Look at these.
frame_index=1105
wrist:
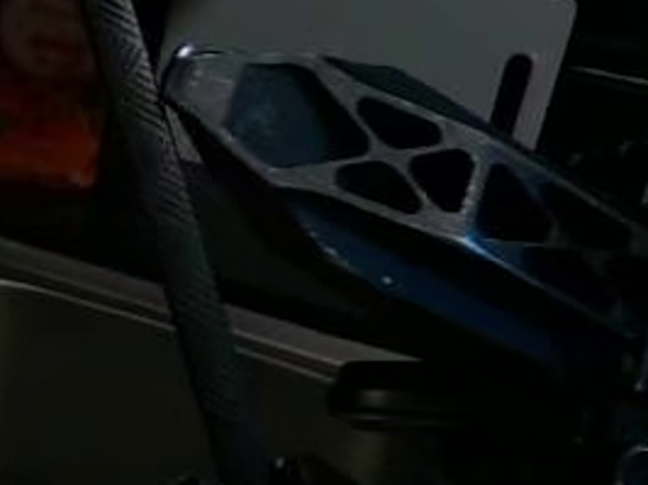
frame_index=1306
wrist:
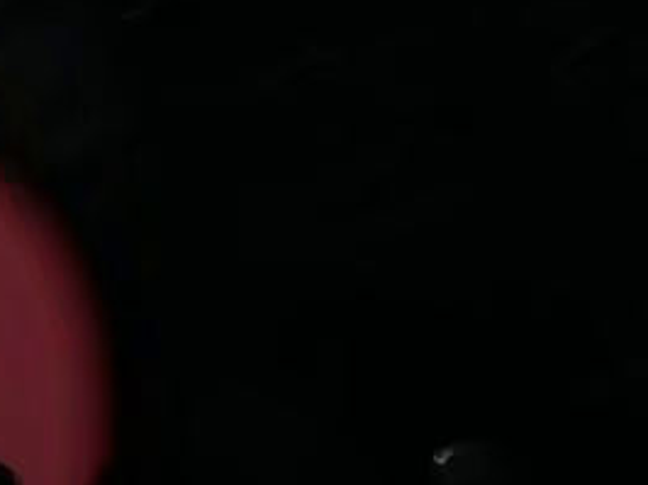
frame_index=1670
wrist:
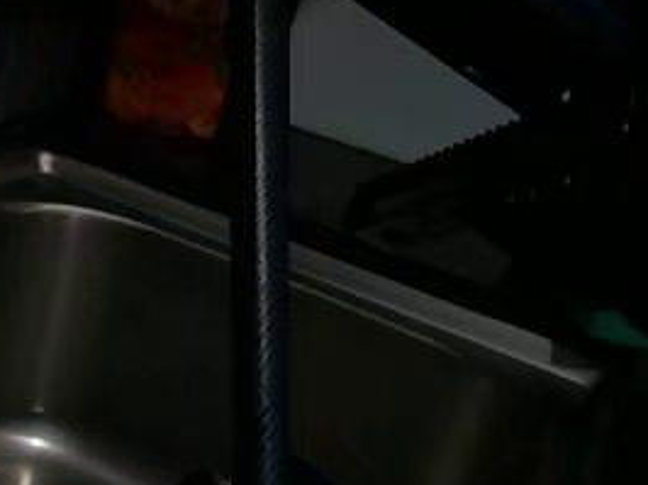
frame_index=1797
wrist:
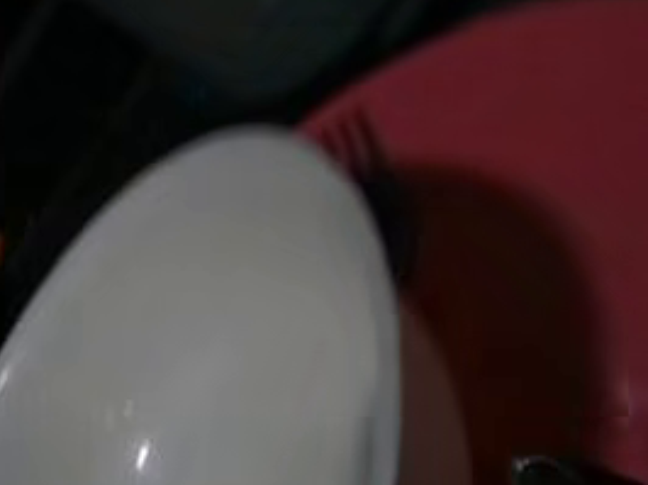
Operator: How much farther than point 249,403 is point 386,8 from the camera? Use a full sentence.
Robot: From the viewpoint, point 386,8 is farther than point 249,403 by approximately 0.105m.
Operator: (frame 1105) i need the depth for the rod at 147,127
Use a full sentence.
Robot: The rod at 147,127 is at a depth of 0.100m.
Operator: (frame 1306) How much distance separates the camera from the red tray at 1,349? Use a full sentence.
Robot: The camera is separated from the red tray at 1,349 by 0.167m.
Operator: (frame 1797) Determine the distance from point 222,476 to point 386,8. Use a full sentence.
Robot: The actual distance between point 222,476 and point 386,8 is close to 0.165m.
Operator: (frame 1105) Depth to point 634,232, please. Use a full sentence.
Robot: Relative to the camera, point 634,232 sits at a depth of 0.130m.
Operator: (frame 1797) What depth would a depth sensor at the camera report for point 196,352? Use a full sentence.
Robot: Judging by eye, point 196,352 is 0.217m from the camera.
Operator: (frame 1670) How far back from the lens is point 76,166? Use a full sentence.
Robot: Relative to the camera, point 76,166 sits at a depth of 0.628m.
